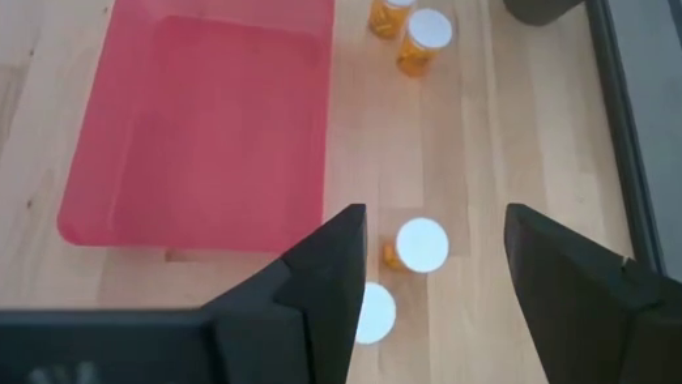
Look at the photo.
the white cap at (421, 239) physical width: 2 inches
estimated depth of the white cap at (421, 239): 14 inches
